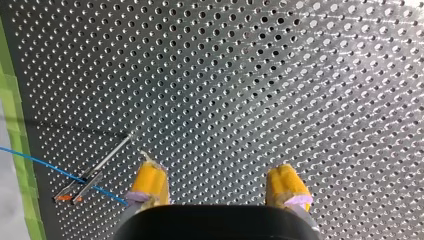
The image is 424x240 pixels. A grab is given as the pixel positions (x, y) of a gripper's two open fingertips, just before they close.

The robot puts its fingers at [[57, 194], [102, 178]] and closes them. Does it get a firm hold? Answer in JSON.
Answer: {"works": true}

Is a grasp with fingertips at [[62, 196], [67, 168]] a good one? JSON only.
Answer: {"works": true}

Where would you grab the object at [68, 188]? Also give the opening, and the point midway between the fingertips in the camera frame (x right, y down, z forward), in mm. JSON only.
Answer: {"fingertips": [[54, 173], [104, 199]], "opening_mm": 70, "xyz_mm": [-170, 74, 384]}

